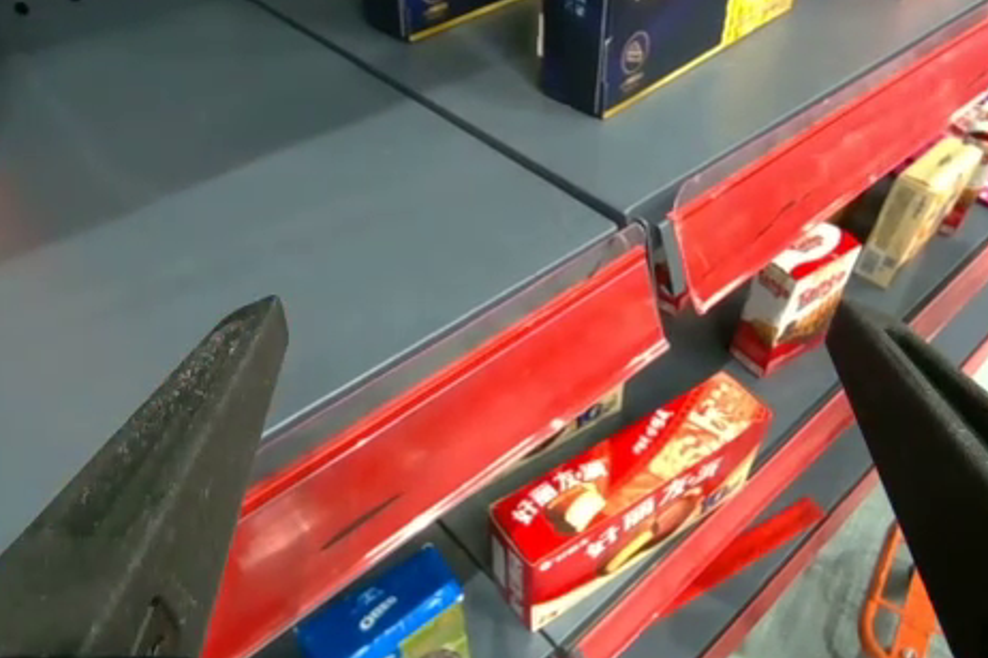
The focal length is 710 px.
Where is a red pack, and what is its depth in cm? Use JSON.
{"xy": [580, 524], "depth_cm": 49.0}
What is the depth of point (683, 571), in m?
0.61
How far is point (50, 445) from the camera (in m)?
0.17
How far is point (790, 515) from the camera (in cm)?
103.8
